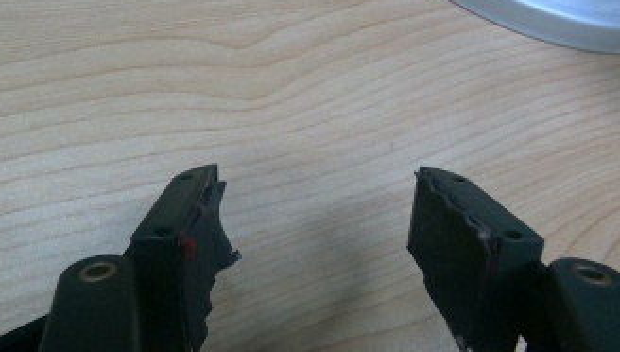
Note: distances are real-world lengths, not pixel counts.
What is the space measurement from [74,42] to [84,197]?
6.4 centimetres

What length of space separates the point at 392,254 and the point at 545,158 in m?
0.07

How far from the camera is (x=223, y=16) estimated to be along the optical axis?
0.535 ft

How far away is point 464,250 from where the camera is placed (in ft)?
0.26

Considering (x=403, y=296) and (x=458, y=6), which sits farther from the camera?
(x=458, y=6)

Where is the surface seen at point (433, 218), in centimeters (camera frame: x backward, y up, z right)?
(-9.0, -0.9, 2.6)

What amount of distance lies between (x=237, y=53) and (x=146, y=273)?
10.6cm

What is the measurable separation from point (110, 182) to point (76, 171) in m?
0.01

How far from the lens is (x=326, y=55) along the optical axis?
0.531 ft

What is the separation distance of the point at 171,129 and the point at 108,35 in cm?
4.9

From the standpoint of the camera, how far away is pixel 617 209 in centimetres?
14.9

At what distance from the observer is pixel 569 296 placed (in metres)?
0.06

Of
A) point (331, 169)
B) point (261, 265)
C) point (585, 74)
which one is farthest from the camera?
point (585, 74)

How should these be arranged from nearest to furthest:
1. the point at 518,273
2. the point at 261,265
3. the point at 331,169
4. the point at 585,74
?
the point at 518,273 → the point at 261,265 → the point at 331,169 → the point at 585,74

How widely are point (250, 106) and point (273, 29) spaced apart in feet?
0.13

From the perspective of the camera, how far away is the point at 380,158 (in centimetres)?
14.2

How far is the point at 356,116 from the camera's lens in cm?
15.0

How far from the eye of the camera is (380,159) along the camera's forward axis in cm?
14.2

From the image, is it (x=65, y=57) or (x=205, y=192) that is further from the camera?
(x=65, y=57)

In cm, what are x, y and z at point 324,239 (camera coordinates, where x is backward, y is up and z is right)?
(-12.4, -1.9, 0.4)

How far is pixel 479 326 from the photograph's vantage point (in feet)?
0.25

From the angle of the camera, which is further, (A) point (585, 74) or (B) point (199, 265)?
(A) point (585, 74)

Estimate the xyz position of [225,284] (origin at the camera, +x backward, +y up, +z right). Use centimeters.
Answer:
(-11.2, -3.0, -2.4)
